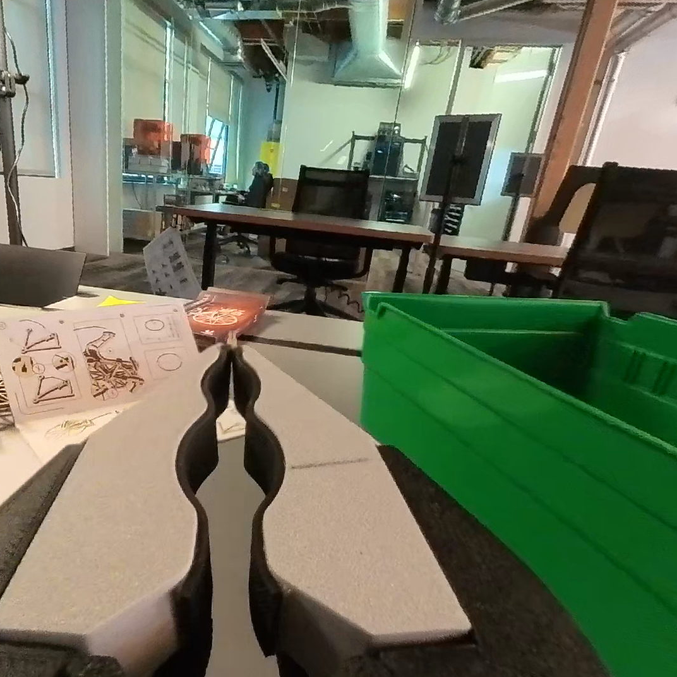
- larger camera distance point [520, 624] or point [95, 408]: point [95, 408]
- true distance point [41, 668] to point [160, 309] (cm): 41
- point [160, 309] depth estimate (cm): 43
- closer to viewer point [573, 132] vs point [41, 668]: point [41, 668]
- real distance point [573, 132] to point [95, 408] (cm): 522
